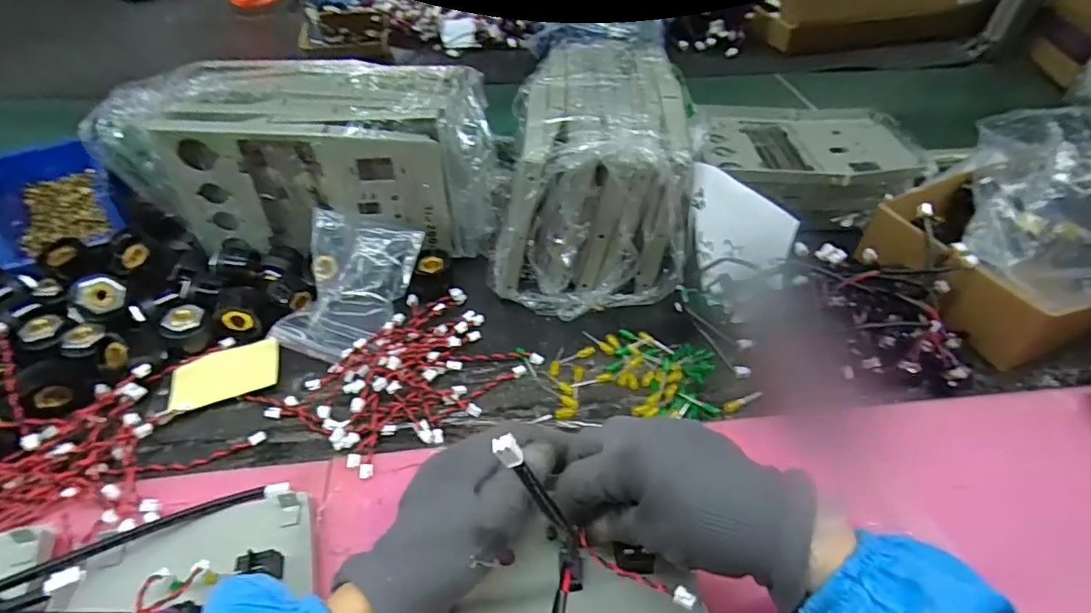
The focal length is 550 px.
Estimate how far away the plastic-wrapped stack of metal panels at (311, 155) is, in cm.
53.8
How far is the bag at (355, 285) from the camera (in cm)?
48.8
